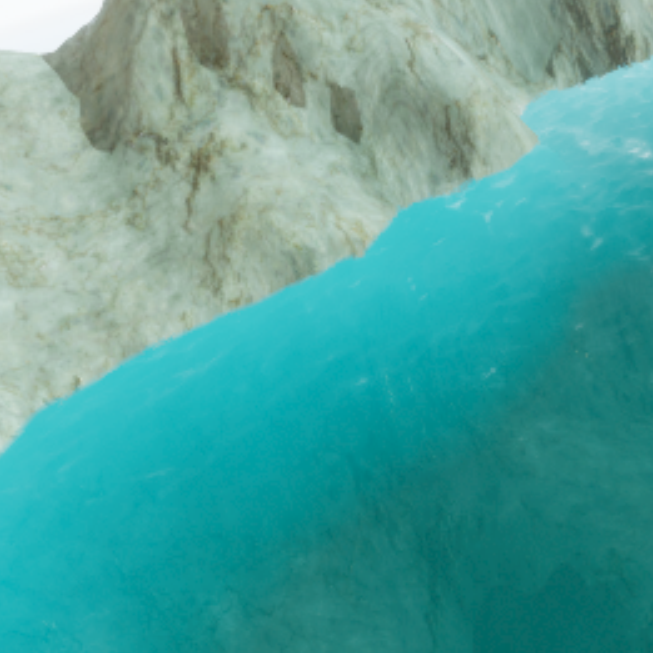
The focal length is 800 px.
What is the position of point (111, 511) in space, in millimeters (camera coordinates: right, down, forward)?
(-4401, 3642, 18654)

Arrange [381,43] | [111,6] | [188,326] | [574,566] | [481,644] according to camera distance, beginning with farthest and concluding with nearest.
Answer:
[111,6] → [381,43] → [188,326] → [481,644] → [574,566]

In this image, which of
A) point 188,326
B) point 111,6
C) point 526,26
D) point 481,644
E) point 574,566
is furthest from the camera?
point 526,26

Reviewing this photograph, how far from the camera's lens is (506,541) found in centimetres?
1897

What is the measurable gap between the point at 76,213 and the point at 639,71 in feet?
64.0

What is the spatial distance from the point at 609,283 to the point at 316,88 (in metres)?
10.5

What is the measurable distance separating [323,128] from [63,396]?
9.62 m

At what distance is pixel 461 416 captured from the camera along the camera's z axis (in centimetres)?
1997

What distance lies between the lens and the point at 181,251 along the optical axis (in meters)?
21.0

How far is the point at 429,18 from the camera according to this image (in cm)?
2485

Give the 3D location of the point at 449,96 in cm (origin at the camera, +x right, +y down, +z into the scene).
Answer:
(361, -683, 2264)

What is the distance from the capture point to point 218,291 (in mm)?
20343

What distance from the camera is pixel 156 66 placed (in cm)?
2342

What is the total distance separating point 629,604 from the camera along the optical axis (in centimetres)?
1630

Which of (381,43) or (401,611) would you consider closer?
(401,611)

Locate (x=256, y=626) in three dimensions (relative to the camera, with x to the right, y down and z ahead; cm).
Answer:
(-127, 574, 1784)

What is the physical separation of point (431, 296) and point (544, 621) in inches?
298

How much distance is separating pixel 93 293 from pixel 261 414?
528cm

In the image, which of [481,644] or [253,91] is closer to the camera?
[481,644]

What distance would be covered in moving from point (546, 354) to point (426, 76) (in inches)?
339

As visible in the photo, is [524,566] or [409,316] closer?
[524,566]

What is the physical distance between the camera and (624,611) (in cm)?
1634

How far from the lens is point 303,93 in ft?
74.1
